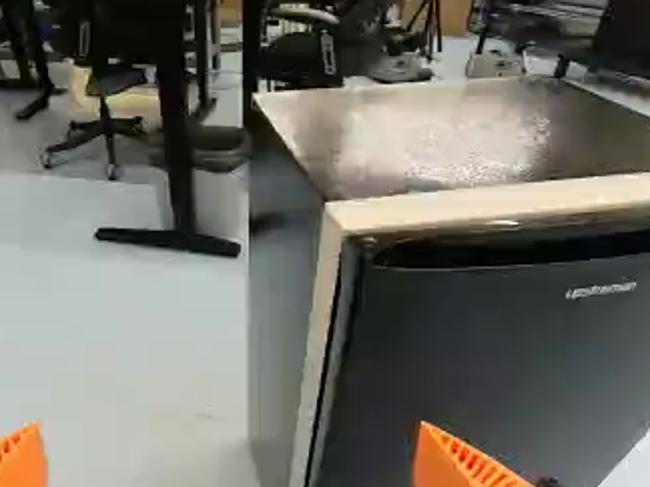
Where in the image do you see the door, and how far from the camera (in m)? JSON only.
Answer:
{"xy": [534, 389], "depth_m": 0.545}

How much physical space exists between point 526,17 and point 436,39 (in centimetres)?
76.9

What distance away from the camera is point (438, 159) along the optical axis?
53.9 cm

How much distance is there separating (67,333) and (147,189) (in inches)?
39.59

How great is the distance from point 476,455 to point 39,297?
1.63 meters

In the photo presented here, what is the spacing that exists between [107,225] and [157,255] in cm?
33.5

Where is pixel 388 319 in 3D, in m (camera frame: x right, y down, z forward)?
(0.053, 0.067, 0.422)

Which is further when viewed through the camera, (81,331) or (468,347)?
(81,331)

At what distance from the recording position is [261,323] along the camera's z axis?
0.76 meters

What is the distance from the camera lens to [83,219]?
1912 millimetres

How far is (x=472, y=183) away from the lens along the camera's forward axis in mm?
496

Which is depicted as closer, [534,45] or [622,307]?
[622,307]

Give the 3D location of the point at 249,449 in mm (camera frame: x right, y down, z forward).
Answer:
(-171, 486, 1057)

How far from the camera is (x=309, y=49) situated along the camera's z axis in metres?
1.94

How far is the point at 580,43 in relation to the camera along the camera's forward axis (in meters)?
4.22

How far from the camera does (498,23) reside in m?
4.78

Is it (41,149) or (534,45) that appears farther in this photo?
(534,45)

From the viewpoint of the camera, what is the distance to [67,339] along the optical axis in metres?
1.29
